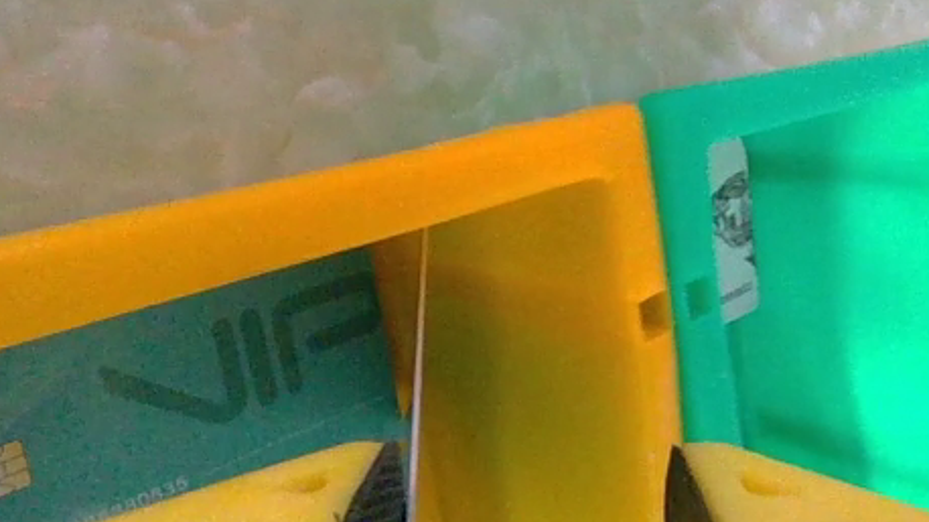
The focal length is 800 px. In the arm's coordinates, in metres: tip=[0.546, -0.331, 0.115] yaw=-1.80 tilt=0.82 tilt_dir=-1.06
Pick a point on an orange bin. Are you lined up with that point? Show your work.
Orange bin: at (548, 305)
Going straight down, the gripper lands at: (282, 330)
Gap right in the image: about 0.031 m
Gap up in the image: about 0.008 m
Image right, in the arm's axes = (cos(yaw), sin(yaw)) = (cos(-1.80), sin(-1.80)) = (-0.227, -0.974)
Image up, in the arm's axes = (-sin(yaw), cos(yaw)) = (0.974, -0.227)
Move = gap right * image right + gap up * image up = 0.031 * (-0.227, -0.974) + 0.008 * (0.974, -0.227) = (0.001, -0.032) m
New position = tip + move = (0.546, -0.331) + (0.001, -0.032) = (0.547, -0.363) m
Distance to move = sqrt(0.001^2 + (-0.032)^2) = 0.032 m
Lined up (within 0.02 m)? 0.032 >= 0.02, so no
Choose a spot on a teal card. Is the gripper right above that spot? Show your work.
Teal card: at (140, 407)
Going straight down, the gripper lands at: (282, 330)
Gap right in the image: about -0.027 m
Gap up in the image: about -0.011 m
Image right, in the arm's axes = (cos(yaw), sin(yaw)) = (cos(-1.80), sin(-1.80)) = (-0.227, -0.974)
Image up, in the arm's axes = (-sin(yaw), cos(yaw)) = (0.974, -0.227)
Move = gap right * image right + gap up * image up = -0.027 * (-0.227, -0.974) + (-0.011) * (0.974, -0.227) = (-0.005, 0.029) m
New position = tip + move = (0.546, -0.331) + (-0.005, 0.029) = (0.541, -0.302) m
Distance to move = sqrt((-0.005)^2 + 0.029^2) = 0.029 m
Lined up (within 0.02 m)? 0.029 >= 0.02, so no
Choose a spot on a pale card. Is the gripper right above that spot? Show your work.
Pale card: at (733, 228)
Going straight down, the gripper lands at: (282, 330)
Gap right in the image: about 0.140 m
Gap up in the image: about 0.017 m
Image right, in the arm's axes = (cos(yaw), sin(yaw)) = (cos(-1.80), sin(-1.80)) = (-0.227, -0.974)
Image up, in the arm's axes = (-sin(yaw), cos(yaw)) = (0.974, -0.227)
Move = gap right * image right + gap up * image up = 0.140 * (-0.227, -0.974) + 0.017 * (0.974, -0.227) = (-0.015, -0.140) m
New position = tip + move = (0.546, -0.331) + (-0.015, -0.140) = (0.531, -0.471) m
Distance to move = sqrt((-0.015)^2 + (-0.140)^2) = 0.141 m
Lined up (within 0.02 m)? 0.141 >= 0.02, so no
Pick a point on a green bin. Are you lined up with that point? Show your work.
Green bin: at (871, 287)
Going straight down, the gripper lands at: (282, 330)
Gap right in the image: about 0.157 m
Gap up in the image: about 0.002 m
Image right, in the arm's axes = (cos(yaw), sin(yaw)) = (cos(-1.80), sin(-1.80)) = (-0.227, -0.974)
Image up, in the arm's axes = (-sin(yaw), cos(yaw)) = (0.974, -0.227)
Move = gap right * image right + gap up * image up = 0.157 * (-0.227, -0.974) + 0.002 * (0.974, -0.227) = (-0.034, -0.153) m
New position = tip + move = (0.546, -0.331) + (-0.034, -0.153) = (0.512, -0.484) m
Distance to move = sqrt((-0.034)^2 + (-0.153)^2) = 0.157 m
Lined up (within 0.02 m)? 0.157 >= 0.02, so no
